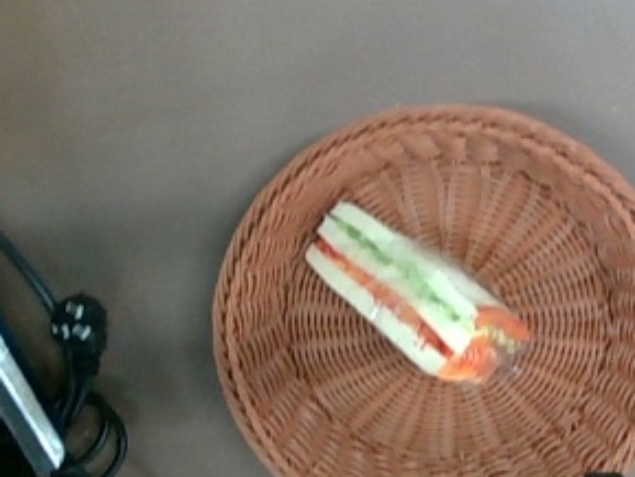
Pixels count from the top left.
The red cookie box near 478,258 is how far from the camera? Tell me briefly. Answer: I can't spot any red cookie box.
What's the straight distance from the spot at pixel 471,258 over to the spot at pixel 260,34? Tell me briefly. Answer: Around 20.1 centimeters, point to point.
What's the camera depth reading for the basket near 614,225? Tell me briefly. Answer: Approximately 50.9 centimeters.
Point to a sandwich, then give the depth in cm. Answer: 418,291, 48.0 centimeters
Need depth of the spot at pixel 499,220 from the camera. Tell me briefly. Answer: Its depth is about 54.9 centimeters.
